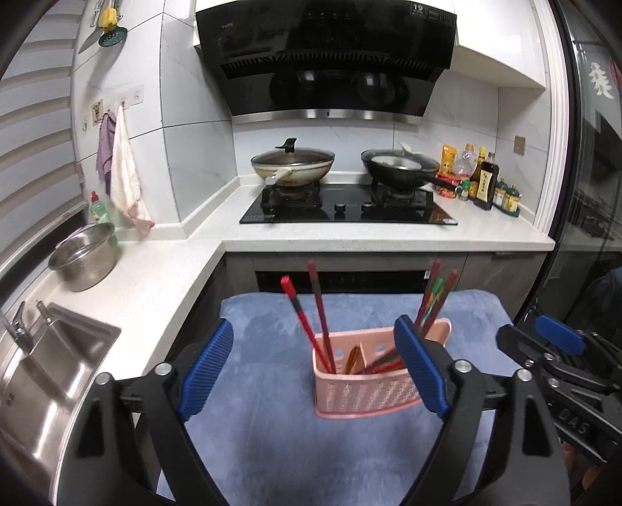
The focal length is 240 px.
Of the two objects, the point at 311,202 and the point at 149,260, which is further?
the point at 311,202

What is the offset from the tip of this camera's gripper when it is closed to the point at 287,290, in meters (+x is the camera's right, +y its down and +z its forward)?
(-0.022, 0.000, 0.087)

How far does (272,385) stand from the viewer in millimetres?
356

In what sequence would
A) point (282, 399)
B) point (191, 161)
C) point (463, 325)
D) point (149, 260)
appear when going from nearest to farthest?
point (282, 399) < point (463, 325) < point (149, 260) < point (191, 161)

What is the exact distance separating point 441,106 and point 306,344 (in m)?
1.227

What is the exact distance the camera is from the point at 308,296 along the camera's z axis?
0.548 meters

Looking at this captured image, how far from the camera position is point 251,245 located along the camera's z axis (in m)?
0.680

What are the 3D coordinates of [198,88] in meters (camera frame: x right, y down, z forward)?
(-0.409, -0.595, 0.645)

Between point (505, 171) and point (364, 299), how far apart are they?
116.5 centimetres

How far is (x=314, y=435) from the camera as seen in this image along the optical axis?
28.0 cm

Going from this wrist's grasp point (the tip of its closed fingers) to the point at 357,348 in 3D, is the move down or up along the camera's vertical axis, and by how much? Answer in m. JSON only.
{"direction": "down", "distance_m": 0.090}

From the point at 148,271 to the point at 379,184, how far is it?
909 millimetres

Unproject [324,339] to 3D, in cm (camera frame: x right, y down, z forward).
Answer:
(1.6, 10.5, 27.7)

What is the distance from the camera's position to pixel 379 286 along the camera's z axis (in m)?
0.767

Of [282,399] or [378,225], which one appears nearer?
[282,399]

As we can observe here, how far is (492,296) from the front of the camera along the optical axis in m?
0.495

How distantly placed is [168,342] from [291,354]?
0.243m

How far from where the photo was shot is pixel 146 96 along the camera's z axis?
0.448 m

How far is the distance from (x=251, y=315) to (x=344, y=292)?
0.380 m

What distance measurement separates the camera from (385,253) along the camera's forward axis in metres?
0.693

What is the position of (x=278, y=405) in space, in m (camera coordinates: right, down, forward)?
(-0.053, 0.244, 0.325)

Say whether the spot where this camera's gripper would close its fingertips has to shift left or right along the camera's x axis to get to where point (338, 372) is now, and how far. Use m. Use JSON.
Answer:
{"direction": "right", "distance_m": 0.040}

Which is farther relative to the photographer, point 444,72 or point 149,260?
point 444,72

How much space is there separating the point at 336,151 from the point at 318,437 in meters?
1.115

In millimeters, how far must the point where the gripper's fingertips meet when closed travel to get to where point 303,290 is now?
654

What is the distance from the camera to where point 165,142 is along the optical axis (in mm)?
535

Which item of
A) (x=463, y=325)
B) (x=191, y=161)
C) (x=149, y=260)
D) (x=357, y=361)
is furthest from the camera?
(x=191, y=161)
